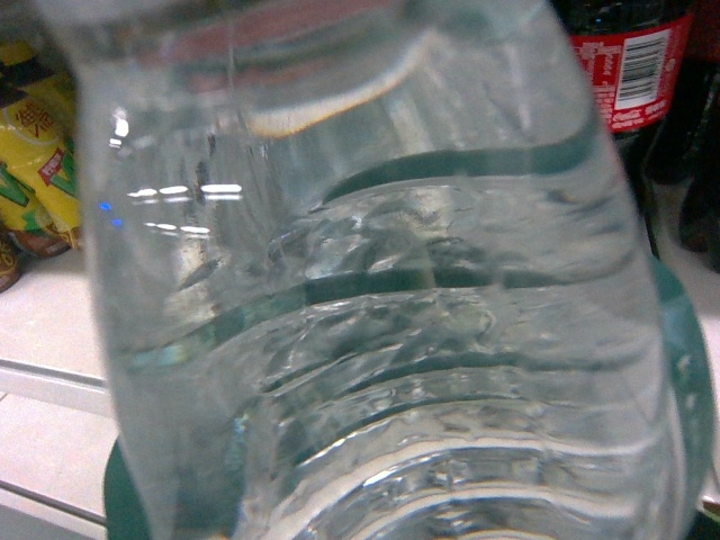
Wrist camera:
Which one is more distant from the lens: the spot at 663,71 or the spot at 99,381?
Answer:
spot at 99,381
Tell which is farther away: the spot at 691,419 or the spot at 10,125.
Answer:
spot at 10,125
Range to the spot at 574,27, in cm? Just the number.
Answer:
24.7
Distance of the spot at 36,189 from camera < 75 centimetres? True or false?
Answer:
true
